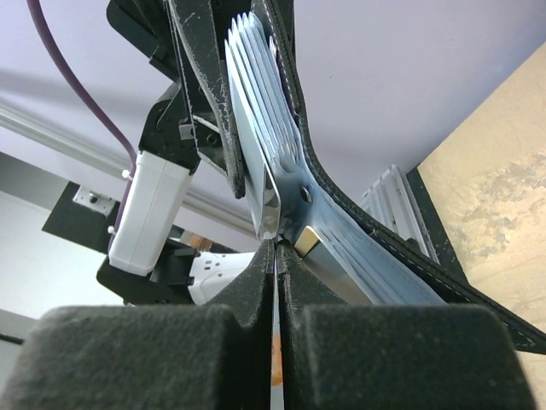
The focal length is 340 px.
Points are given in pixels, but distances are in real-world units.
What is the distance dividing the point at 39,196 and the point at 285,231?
132.89 inches

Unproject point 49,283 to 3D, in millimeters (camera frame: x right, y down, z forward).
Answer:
(-1727, 555, 2498)

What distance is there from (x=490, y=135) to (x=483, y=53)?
0.144 m

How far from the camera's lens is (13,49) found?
1.868 ft

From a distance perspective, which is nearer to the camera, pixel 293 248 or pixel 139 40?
pixel 293 248

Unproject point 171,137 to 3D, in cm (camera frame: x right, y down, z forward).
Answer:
(-9.9, -6.6, 30.8)

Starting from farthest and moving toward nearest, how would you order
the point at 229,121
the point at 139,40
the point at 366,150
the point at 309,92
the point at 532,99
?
the point at 366,150 → the point at 309,92 → the point at 532,99 → the point at 139,40 → the point at 229,121

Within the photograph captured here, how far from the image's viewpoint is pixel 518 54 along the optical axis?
20.73 inches

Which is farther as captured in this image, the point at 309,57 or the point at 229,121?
the point at 309,57

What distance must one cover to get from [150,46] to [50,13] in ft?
1.340

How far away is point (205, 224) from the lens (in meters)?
0.803

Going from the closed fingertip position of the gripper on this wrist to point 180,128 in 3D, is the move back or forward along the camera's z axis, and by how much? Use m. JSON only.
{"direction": "forward", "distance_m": 0.135}

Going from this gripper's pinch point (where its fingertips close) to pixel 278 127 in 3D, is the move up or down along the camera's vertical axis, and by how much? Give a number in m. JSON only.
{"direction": "up", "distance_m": 0.046}

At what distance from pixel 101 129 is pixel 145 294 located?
405mm

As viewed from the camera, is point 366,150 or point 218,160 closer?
point 218,160

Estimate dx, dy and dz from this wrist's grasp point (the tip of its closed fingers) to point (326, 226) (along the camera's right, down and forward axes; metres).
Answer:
(0.019, -0.009, -0.026)

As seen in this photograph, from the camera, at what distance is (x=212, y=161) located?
201mm

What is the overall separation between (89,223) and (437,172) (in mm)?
1067

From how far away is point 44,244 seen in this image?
2.624m

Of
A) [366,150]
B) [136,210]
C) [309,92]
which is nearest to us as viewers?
[136,210]

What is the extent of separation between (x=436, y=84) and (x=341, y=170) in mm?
233

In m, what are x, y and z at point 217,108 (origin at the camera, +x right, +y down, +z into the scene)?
(-0.029, -0.048, 0.159)

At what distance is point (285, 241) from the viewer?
0.458ft

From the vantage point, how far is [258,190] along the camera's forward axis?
0.136m

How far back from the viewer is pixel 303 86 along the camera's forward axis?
588 mm

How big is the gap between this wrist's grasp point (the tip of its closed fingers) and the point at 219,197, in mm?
634

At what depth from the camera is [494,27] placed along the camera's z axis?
507 millimetres
